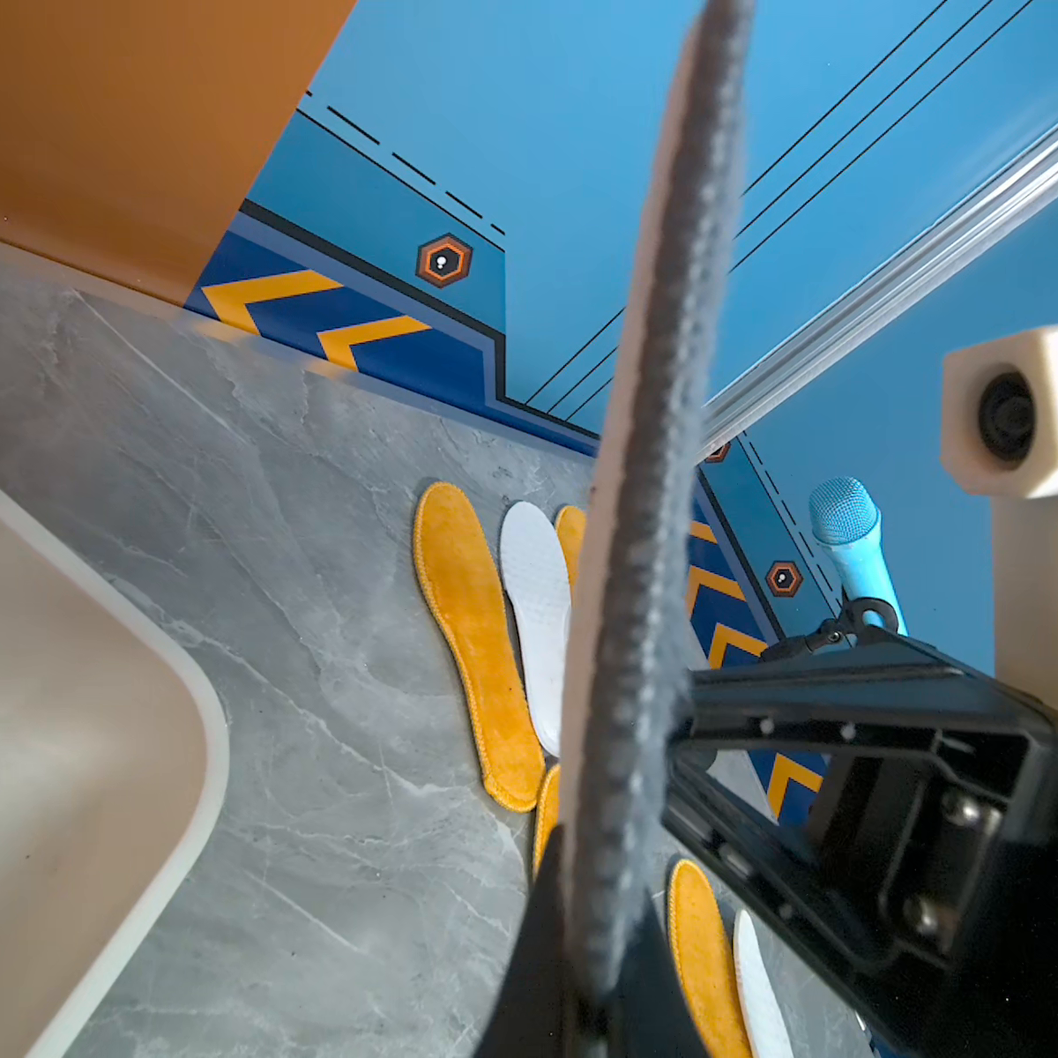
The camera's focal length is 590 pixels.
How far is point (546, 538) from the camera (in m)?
0.561
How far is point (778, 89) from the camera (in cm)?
44.9
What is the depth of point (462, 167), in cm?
40.4
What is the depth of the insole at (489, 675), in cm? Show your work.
True size ≈ 23.4 cm
Edges: (429, 488), (532, 807)
Size in the image = sqrt((532 - 429)^2 + (807 - 488)^2) = 335 px
Depth = focal length * true size / size in the image = 590 * 23.4 / 335 = 41.2 cm
